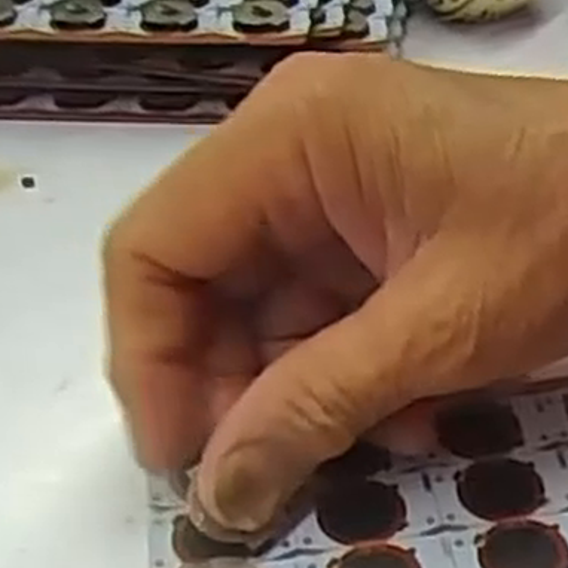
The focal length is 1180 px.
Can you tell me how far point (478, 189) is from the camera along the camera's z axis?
0.709 feet

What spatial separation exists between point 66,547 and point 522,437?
10.1 centimetres

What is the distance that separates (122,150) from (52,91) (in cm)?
4.3

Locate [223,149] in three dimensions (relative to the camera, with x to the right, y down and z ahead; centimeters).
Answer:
(-1.1, -2.6, 22.9)

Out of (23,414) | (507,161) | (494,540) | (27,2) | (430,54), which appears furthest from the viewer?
(430,54)

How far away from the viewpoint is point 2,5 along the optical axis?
0.392 m

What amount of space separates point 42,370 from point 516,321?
0.425 feet

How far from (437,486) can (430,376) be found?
0.040 meters

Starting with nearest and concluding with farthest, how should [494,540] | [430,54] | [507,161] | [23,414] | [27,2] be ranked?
[507,161]
[494,540]
[23,414]
[27,2]
[430,54]

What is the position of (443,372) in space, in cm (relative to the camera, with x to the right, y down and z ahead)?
(3.0, 1.7, 22.4)

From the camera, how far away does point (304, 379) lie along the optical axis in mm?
233

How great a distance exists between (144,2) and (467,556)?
22.8 centimetres

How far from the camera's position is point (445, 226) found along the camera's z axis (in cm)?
22.0

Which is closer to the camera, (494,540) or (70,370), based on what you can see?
(494,540)

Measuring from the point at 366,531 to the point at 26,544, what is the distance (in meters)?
0.072

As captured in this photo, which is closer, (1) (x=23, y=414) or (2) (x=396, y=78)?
(2) (x=396, y=78)

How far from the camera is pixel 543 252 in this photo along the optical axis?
0.709 feet

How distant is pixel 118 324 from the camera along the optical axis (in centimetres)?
24.1

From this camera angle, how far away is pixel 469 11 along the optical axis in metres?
0.429

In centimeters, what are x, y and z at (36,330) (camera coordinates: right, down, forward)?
(-6.3, 1.2, 31.0)

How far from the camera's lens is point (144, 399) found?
0.243 meters

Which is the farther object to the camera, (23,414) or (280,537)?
(23,414)

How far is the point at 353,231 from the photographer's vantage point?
0.767 ft
